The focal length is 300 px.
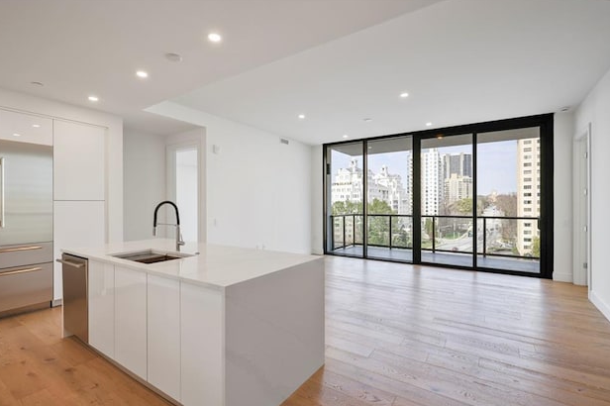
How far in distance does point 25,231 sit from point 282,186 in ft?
14.3

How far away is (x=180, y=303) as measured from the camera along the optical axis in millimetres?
1694

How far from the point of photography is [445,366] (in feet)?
7.57

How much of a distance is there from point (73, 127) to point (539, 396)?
17.8 ft

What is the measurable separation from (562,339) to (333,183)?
5423 millimetres

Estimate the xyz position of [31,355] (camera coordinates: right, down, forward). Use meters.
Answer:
(-2.30, 1.27, 2.46)

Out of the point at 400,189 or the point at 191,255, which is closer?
the point at 191,255

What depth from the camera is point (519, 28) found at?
2537mm

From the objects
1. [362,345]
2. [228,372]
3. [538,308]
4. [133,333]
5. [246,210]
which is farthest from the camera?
[246,210]

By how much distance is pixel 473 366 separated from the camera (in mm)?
2308

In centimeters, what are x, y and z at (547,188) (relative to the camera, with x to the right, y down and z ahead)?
(416, -25, 512)

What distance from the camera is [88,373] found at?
2179mm

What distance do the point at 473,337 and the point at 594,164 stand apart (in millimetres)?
2858

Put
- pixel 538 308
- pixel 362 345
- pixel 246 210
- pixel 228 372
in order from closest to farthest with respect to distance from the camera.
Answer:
pixel 228 372, pixel 362 345, pixel 538 308, pixel 246 210

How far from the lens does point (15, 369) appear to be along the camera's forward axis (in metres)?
2.24

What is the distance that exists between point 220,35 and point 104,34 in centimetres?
86

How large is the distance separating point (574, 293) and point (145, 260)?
5.52m

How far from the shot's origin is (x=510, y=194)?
5.45 m

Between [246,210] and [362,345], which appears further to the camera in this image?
[246,210]

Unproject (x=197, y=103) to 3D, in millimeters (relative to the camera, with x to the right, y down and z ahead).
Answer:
(-1612, -1491, 4436)

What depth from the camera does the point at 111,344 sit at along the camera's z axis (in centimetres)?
222

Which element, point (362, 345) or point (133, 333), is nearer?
point (133, 333)

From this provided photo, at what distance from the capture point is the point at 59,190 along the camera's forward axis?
3.68 m
